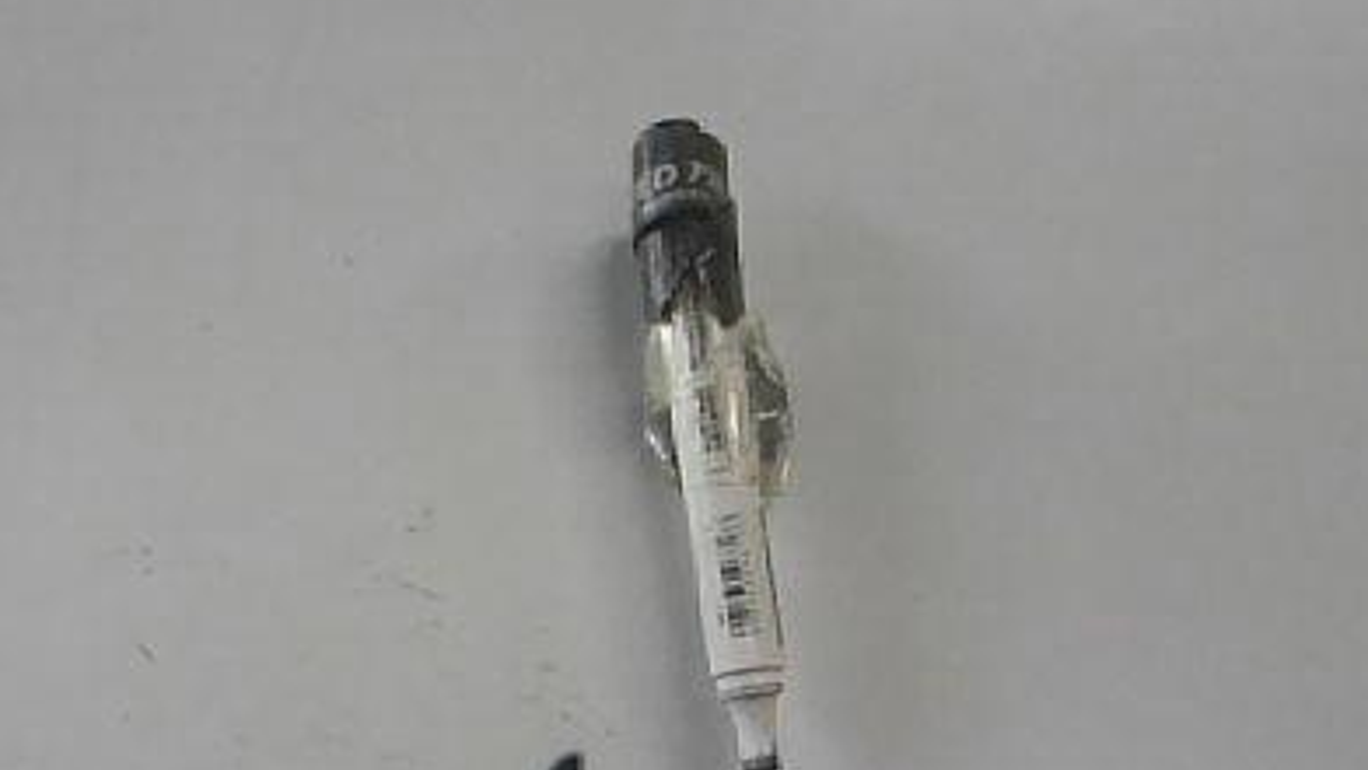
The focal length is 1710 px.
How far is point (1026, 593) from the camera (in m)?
0.343
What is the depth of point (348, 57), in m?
0.380
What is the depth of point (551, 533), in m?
0.353
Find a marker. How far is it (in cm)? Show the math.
Location: (715, 463)
Endpoints: (666, 471), (784, 461)
Size in pixels = √((784 - 666)² + (471 - 461)²) = 118 px
True size ≈ 2.3 cm
Depth = focal length × true size / size in pixels = 1710 × 2.3 / 118 = 33.3 cm
